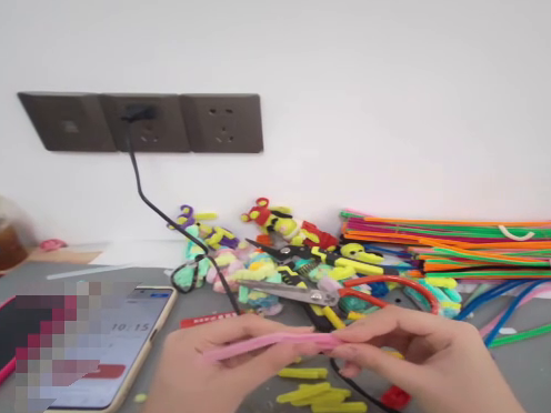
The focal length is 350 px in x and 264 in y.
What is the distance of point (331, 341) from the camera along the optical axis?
0.689 feet

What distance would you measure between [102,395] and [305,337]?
19.8 centimetres

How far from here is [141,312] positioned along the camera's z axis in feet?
1.208

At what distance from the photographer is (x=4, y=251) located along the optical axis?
0.493 m

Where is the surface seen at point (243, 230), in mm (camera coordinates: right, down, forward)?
(-43, 46, 502)

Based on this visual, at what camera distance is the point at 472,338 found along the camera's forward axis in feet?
0.640

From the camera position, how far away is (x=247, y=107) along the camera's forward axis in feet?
1.246

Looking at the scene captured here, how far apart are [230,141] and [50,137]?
0.667ft

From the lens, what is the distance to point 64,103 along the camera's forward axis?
0.391m

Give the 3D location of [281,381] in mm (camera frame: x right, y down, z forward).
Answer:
(7, 198, 284)

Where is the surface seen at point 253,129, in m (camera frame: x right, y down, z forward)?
(-0.023, -0.113, 0.395)

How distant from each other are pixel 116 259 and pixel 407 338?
0.412m

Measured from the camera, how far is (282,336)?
20.0cm

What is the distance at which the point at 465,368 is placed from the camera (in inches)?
7.17

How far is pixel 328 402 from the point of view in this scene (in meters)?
0.257
